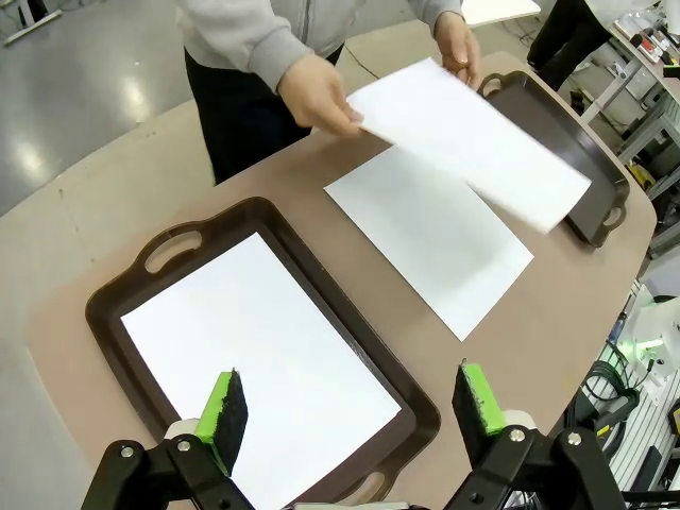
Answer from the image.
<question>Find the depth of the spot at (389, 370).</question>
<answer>18.1 inches</answer>
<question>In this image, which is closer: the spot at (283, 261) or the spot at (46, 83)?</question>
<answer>the spot at (283, 261)</answer>
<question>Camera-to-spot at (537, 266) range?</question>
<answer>23.0 inches</answer>
